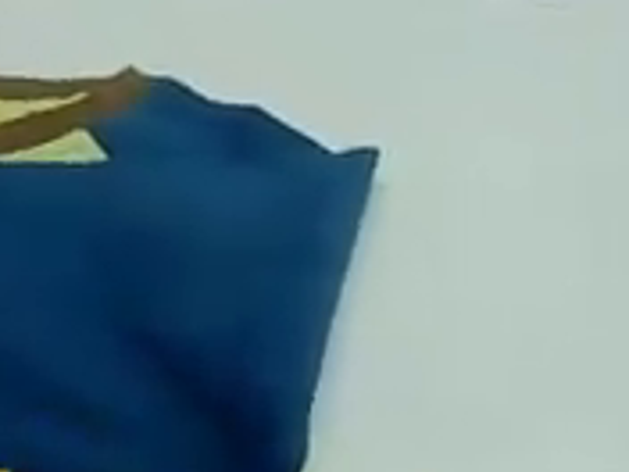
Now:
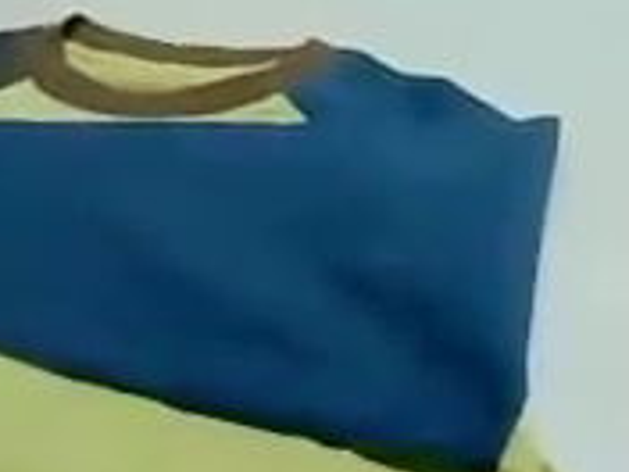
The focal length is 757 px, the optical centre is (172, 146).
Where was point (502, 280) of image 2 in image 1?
[301, 336]
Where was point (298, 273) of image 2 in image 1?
[87, 330]
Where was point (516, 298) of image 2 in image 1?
[315, 356]
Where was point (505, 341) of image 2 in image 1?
[289, 403]
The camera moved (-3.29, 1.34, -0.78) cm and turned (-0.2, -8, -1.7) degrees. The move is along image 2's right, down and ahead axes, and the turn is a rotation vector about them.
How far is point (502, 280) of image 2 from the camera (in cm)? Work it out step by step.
Match in image 1: (301, 336)
Lens distortion: too large to triangulate
Estimated depth ≈ 19.6 cm
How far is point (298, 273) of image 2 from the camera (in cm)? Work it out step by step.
Match in image 1: (87, 330)
Lens distortion: small
Corrected for the turn = (87, 330) rotated by (0.2, 8, 1.7) degrees = (188, 325)
Parallax in x = 188 − 298 = -110 px
Pixels from centre = 188 − 172 = 16 px
Depth = (focal length × move right − pixels from centre × move ahead) / parallax = (757 × (-3.29) − 16 × (-0.78)) / (-110) = (-2490.53 − (-12.48)) / (-110) = -2478.05 / (-110) = 22.5 cm
